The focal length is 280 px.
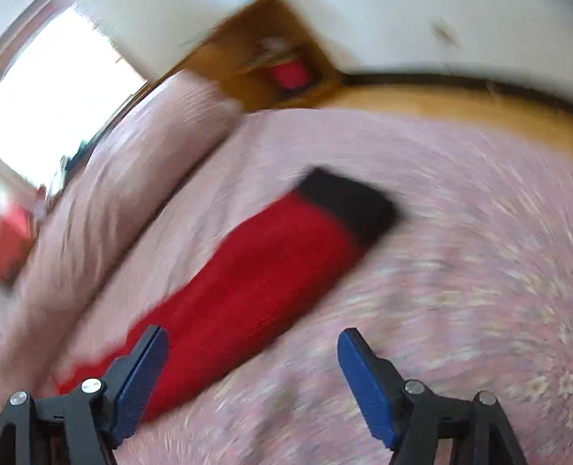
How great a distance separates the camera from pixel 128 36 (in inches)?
65.56

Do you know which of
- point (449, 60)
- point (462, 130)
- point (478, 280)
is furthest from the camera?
point (449, 60)

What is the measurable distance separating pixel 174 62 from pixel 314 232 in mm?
2502

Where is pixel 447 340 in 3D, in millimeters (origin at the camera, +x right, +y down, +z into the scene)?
(78, 48, 107)

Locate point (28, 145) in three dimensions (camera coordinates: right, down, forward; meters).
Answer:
(-2.338, -0.916, 1.630)

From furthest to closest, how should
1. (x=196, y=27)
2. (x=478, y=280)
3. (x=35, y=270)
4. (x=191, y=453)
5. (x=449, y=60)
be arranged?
(x=196, y=27) > (x=449, y=60) > (x=35, y=270) > (x=191, y=453) > (x=478, y=280)

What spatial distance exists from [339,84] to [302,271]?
5.575ft

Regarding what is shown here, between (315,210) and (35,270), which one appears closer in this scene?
(315,210)

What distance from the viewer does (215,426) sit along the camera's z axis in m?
0.144

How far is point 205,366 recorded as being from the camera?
6.75 inches

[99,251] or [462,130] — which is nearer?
[462,130]

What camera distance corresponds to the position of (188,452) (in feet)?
0.454

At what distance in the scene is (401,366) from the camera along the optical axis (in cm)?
11.0

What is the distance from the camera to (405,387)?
0.069 meters

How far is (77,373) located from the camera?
0.954ft

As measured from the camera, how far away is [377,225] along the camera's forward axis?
164mm

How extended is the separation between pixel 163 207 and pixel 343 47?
54.78 inches

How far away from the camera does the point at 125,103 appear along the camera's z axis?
1.934 m

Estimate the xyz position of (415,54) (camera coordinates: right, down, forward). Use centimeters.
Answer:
(63.2, -84.6, 100.1)

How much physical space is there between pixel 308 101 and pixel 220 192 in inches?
57.40

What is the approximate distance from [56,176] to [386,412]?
2.642 meters

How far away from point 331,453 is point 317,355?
0.181 feet

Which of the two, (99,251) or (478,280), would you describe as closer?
(478,280)
